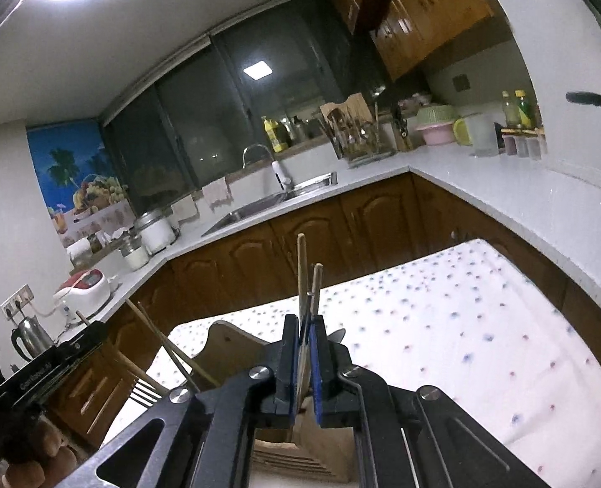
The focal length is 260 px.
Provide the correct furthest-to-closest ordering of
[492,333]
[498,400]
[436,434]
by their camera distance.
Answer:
[492,333] > [498,400] > [436,434]

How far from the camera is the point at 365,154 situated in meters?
1.427

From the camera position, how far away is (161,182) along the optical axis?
1.975 m

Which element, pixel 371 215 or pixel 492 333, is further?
pixel 371 215

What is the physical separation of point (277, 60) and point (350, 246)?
1471 mm

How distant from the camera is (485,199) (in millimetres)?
469

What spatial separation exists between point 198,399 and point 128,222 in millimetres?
2412

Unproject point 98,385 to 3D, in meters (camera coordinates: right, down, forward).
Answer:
(-0.855, 0.584, 0.703)

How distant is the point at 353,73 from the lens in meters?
1.498

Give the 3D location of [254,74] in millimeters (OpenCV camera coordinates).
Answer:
(-339, -1275, 1605)

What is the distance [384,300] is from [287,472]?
312mm

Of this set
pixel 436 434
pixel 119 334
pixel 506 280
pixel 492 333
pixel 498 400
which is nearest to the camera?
pixel 436 434

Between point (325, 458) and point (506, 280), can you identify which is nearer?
point (325, 458)

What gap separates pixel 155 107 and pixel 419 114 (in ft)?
6.736

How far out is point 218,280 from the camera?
1.426 m

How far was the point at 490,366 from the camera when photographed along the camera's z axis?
211 millimetres

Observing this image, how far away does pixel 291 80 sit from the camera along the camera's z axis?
1.592 metres

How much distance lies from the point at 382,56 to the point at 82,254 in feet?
7.936

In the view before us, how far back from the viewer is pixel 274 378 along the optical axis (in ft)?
0.245

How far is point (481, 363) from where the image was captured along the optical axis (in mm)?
222

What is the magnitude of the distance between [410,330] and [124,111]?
8.724 ft

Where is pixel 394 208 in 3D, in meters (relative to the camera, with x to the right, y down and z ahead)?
(0.442, -0.172, 1.156)

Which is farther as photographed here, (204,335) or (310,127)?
(310,127)
